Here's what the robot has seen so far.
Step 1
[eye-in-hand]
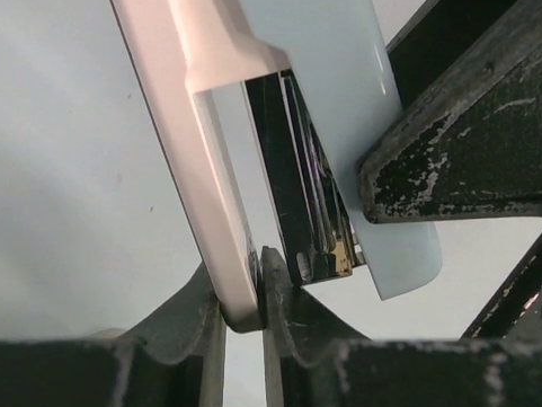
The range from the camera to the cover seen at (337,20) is 8 cm.
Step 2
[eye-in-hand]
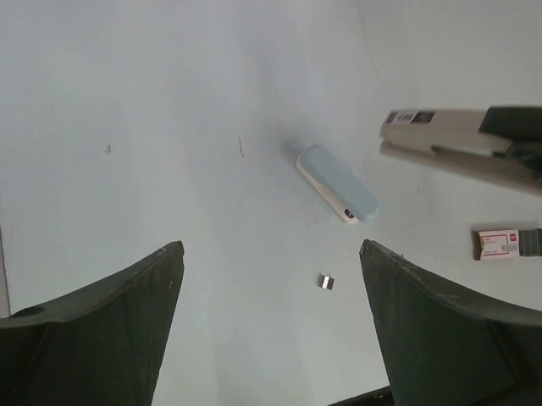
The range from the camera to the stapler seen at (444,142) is 26 cm.
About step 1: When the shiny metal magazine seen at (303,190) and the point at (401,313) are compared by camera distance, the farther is the point at (401,313).
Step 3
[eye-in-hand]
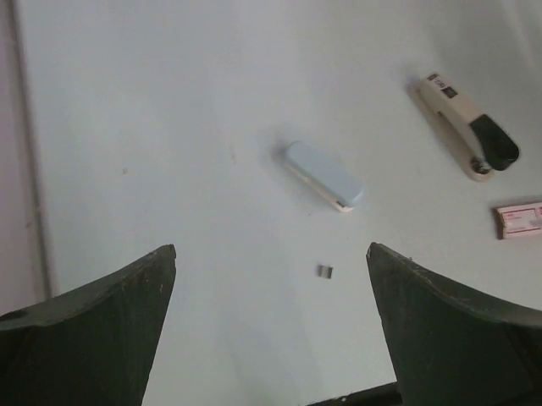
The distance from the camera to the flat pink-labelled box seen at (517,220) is 40 cm.
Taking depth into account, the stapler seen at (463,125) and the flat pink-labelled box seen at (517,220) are 14 cm apart.
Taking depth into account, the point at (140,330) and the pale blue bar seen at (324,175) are 29 cm apart.
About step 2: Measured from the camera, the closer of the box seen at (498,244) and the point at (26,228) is the point at (26,228).
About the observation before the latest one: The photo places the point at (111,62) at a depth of 34 cm.
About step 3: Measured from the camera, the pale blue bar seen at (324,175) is 37 cm away.
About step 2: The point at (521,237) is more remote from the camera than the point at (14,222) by 16 cm.
